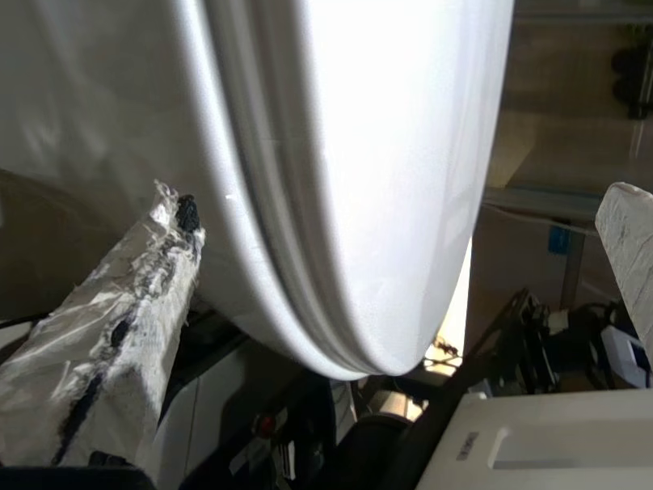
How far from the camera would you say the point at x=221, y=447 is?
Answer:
0.529 metres
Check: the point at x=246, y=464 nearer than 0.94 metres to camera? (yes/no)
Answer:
yes
